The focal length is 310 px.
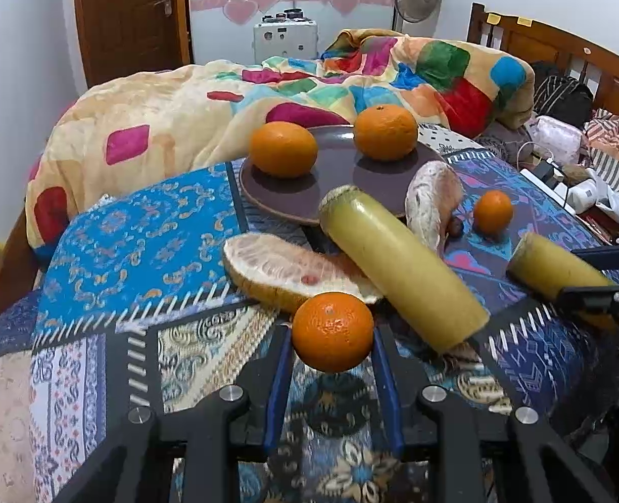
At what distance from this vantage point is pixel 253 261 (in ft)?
0.628

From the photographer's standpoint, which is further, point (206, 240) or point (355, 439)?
point (206, 240)

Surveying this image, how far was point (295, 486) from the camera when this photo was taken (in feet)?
0.357

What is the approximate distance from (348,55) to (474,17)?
0.935 meters

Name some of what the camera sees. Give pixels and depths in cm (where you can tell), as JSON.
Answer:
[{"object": "patterned cloth", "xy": [141, 254], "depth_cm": 23.3}, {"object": "brown plate", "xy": [333, 178]}, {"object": "peeled pomelo wedge", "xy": [283, 274], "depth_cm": 18.1}]

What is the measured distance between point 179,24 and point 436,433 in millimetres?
2124

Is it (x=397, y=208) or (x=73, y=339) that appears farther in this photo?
(x=397, y=208)

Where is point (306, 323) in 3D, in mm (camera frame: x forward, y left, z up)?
(112, 1, -26)

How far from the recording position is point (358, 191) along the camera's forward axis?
18.2cm

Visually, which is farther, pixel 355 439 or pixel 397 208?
pixel 397 208

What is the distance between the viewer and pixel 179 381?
0.151 metres

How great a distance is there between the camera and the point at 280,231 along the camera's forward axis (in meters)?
0.241

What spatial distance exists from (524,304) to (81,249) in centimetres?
37.7

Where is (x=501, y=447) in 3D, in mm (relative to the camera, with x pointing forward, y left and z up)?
(56, -48, -50)

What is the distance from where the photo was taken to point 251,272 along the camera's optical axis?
0.607 ft

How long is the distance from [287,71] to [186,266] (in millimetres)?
918

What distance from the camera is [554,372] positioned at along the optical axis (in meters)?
0.133

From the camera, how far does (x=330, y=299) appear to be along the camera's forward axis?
0.388 ft
